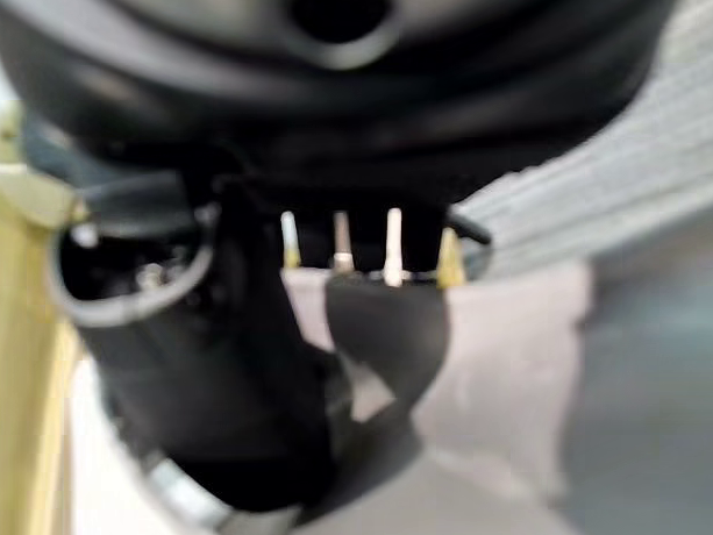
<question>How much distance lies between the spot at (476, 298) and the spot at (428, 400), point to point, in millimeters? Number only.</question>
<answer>42</answer>
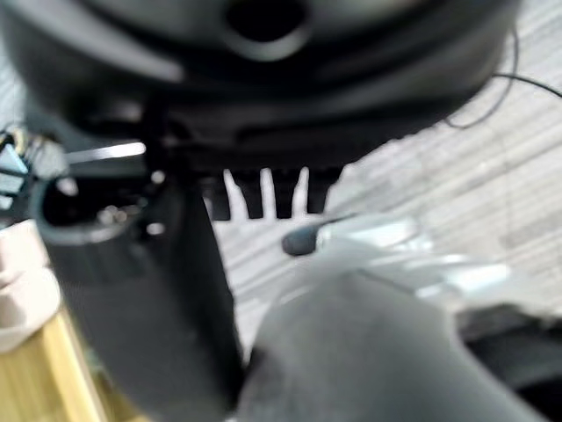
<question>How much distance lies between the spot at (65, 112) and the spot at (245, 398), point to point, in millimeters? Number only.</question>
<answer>94</answer>
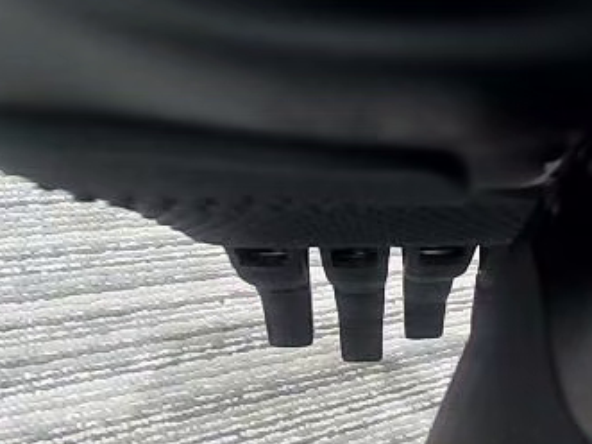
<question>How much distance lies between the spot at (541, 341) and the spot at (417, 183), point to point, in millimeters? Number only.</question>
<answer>24</answer>
